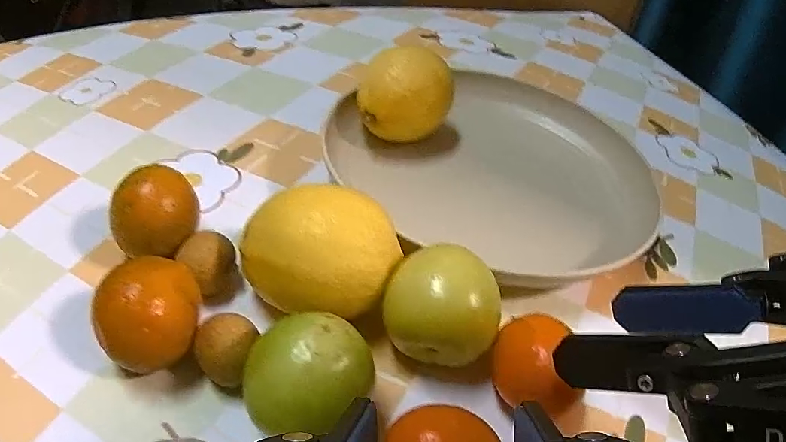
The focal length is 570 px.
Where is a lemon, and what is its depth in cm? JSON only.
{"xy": [320, 248], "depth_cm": 20.3}
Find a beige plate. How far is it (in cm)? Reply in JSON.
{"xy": [524, 180], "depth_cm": 32.8}
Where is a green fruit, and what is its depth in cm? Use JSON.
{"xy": [307, 367], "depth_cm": 16.9}
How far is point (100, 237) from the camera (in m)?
0.239
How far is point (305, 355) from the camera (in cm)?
17.0
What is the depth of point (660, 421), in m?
0.231
